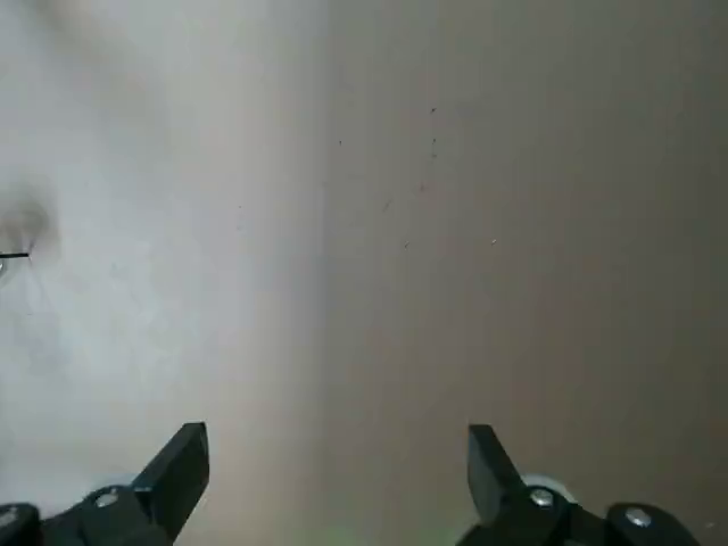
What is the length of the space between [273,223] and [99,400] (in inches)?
14.67

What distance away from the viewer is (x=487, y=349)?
59.2 centimetres

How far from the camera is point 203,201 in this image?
58.0 centimetres

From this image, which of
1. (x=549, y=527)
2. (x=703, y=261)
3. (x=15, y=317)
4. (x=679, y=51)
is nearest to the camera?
(x=549, y=527)

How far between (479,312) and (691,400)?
1.018 feet

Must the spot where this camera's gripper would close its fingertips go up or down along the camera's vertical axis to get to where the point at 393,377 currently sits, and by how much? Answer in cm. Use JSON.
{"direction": "down", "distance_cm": 8.6}

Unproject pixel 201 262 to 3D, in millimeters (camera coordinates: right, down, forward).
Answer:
(-221, -17, 594)

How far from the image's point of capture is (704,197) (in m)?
0.54

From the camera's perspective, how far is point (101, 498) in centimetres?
9.5

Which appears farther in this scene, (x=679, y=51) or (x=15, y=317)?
(x=15, y=317)

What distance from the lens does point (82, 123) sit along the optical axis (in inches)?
22.51

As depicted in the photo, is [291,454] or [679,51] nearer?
[679,51]

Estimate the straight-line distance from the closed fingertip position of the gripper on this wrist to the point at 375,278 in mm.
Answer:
432

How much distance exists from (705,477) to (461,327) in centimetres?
40.0

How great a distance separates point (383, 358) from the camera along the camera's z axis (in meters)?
0.60

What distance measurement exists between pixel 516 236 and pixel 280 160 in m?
0.32

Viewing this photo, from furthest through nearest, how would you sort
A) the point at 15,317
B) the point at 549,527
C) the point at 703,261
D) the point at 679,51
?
the point at 15,317 > the point at 703,261 > the point at 679,51 > the point at 549,527

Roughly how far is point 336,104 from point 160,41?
0.23m

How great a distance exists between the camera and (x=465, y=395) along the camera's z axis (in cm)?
60.4

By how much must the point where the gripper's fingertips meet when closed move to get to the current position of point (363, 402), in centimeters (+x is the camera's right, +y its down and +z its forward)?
(0.6, 12.3, 45.9)

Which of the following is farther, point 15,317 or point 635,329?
point 15,317

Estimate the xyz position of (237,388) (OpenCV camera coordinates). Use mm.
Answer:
(-182, 161, 622)

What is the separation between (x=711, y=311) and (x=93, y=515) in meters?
0.69

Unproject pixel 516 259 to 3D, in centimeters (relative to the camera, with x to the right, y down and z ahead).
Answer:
(19.6, -1.9, 56.9)

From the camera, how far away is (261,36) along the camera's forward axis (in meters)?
0.54

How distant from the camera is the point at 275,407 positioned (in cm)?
62.4

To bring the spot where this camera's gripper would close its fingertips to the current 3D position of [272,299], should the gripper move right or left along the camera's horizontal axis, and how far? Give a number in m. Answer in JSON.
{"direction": "left", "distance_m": 0.117}
